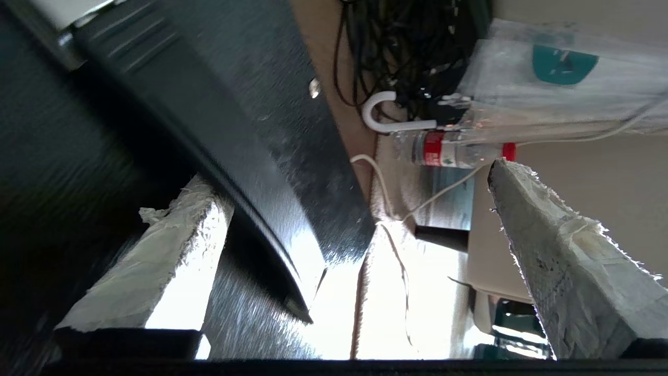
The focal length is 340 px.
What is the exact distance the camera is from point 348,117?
0.468 meters

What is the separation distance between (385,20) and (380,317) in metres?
0.533

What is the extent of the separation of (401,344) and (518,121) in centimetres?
52.5

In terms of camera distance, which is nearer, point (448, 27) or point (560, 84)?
point (560, 84)

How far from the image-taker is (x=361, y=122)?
509 mm

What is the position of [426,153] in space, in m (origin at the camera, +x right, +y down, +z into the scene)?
(0.172, -0.068, 0.617)

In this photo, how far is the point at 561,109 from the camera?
45.6 cm

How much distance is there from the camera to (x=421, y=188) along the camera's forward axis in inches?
31.01

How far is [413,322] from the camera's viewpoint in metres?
0.794

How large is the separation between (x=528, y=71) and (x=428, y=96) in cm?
15.3

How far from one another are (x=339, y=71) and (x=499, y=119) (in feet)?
0.796

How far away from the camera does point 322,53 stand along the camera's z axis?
0.397m

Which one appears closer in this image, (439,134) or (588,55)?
(588,55)

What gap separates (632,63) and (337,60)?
382 mm

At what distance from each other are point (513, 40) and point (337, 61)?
255 millimetres

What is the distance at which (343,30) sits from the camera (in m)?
0.438

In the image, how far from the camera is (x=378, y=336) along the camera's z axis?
0.637 meters

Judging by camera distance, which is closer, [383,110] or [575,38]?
[575,38]

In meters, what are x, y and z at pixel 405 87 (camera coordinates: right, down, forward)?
(0.129, -0.185, 0.597)

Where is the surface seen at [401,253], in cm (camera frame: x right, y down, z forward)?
(14.3, 13.3, 71.1)

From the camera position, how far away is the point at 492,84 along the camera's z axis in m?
0.484
